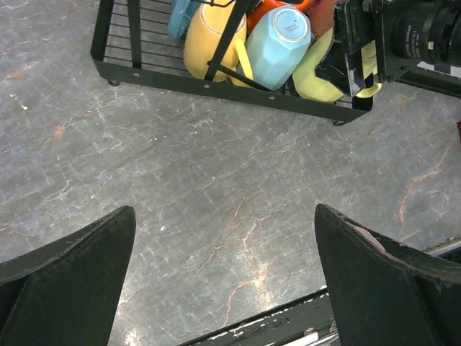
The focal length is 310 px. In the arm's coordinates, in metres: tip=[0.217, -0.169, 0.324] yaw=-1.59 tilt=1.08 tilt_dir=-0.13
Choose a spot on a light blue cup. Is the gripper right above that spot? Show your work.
Light blue cup: pixel (279, 40)
Spot straight below the gripper: (180, 227)
Error right in the picture: about 0.105 m
Error up in the picture: about 0.221 m
Picture right, in the arm's axes = (cos(yaw), sin(yaw)) = (cos(-1.59), sin(-1.59)) = (-0.019, -1.000)
Picture up, in the arm's axes = (-sin(yaw), cos(yaw)) = (1.000, -0.019)
Move = error right * picture right + error up * picture up = 0.105 * (-0.019, -1.000) + 0.221 * (1.000, -0.019) = (0.219, -0.109) m
New position = tip + move = (0.217, -0.169) + (0.219, -0.109) = (0.436, -0.278) m
Distance to move = sqrt(0.219^2 + (-0.109)^2) = 0.245 m
Lined up (within 0.02 m)? 0.245 >= 0.02, so no
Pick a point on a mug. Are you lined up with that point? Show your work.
Mug: pixel (317, 89)
Spot straight below the gripper: (180, 227)
Error right in the picture: about 0.178 m
Error up in the picture: about 0.186 m
Picture right, in the arm's axes = (cos(yaw), sin(yaw)) = (cos(-1.59), sin(-1.59)) = (-0.019, -1.000)
Picture up, in the arm's axes = (-sin(yaw), cos(yaw)) = (1.000, -0.019)
Move = error right * picture right + error up * picture up = 0.178 * (-0.019, -1.000) + 0.186 * (1.000, -0.019) = (0.183, -0.182) m
New position = tip + move = (0.217, -0.169) + (0.183, -0.182) = (0.400, -0.351) m
Distance to move = sqrt(0.183^2 + (-0.182)^2) = 0.258 m
Lined up (within 0.02 m)? 0.258 >= 0.02, so no
